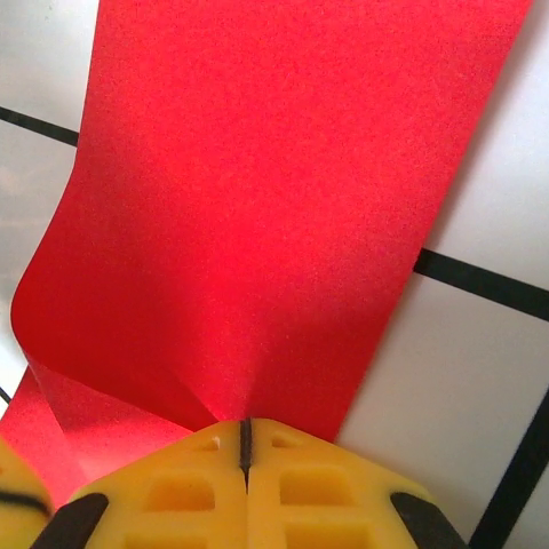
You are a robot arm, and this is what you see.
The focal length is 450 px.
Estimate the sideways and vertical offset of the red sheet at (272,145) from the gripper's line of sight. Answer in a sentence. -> For the TCP to aim directly at the red sheet at (272,145), the required in-plane correction is 0.2 inches to the right and 2.3 inches up.
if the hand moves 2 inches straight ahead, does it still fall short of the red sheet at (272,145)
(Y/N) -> N
